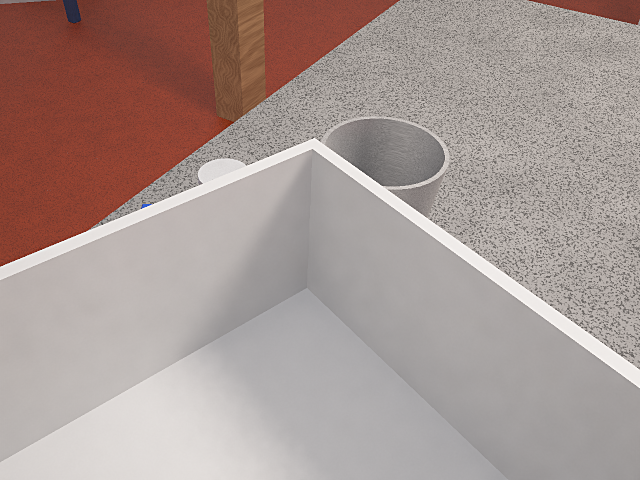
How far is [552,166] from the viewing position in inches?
21.09

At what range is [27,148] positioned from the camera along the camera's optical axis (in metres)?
1.609

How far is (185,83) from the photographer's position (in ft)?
6.305

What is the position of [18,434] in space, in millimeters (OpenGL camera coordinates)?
(-159, -102, -302)

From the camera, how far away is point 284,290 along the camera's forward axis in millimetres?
389

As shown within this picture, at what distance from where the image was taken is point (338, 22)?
2354 millimetres

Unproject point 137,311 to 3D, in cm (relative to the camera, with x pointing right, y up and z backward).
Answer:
(-9.8, -3.8, -30.8)

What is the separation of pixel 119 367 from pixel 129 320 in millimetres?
35

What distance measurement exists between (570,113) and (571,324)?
439 mm

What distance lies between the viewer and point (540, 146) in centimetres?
56.0

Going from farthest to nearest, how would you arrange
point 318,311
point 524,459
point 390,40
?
point 390,40, point 318,311, point 524,459

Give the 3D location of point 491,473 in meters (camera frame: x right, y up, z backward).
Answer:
(0.093, -0.127, -0.312)

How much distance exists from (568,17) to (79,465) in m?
0.821

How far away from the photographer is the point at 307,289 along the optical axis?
40.5 cm

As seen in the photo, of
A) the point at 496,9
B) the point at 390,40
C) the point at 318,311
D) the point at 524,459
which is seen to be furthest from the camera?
the point at 496,9

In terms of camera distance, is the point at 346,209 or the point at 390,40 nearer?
the point at 346,209

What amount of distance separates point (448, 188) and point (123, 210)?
10.85 inches

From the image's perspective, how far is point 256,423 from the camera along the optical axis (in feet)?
1.074

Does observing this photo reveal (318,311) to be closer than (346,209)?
No

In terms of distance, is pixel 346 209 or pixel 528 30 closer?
pixel 346 209

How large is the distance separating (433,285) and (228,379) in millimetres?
141

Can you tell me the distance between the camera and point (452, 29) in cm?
76.2

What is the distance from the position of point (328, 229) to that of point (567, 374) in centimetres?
15.9
